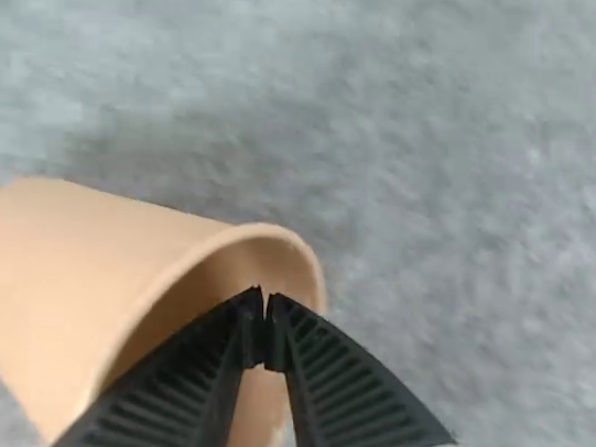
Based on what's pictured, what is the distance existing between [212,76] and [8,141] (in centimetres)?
7.8

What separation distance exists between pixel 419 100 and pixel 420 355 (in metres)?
0.095

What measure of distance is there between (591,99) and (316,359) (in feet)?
0.492

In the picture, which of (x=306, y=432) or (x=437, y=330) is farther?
(x=437, y=330)

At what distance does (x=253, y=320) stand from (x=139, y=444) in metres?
0.043

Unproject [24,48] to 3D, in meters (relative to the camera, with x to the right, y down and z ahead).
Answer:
(-0.099, -0.063, 0.180)

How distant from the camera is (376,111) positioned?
184 millimetres

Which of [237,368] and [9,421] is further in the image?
[9,421]

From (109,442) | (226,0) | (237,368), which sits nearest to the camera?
(109,442)

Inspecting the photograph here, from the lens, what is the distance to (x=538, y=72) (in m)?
0.184

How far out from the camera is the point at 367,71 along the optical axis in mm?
183

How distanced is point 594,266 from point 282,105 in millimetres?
130

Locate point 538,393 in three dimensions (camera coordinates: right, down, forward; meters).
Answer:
(0.091, 0.064, 0.192)

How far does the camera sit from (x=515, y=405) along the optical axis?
7.58 inches

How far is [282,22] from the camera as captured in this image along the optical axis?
18.1cm

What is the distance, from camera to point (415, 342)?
18.9 cm

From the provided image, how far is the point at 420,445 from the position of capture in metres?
0.082

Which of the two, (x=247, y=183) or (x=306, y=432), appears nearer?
(x=306, y=432)

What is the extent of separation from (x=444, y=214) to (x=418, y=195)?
0.47 inches

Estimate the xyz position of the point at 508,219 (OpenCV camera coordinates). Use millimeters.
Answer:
(78, -1, 187)

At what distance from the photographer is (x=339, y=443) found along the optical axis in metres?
0.083

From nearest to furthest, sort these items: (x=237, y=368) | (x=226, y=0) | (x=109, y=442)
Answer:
(x=109, y=442)
(x=237, y=368)
(x=226, y=0)

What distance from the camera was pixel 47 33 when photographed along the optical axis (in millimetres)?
180
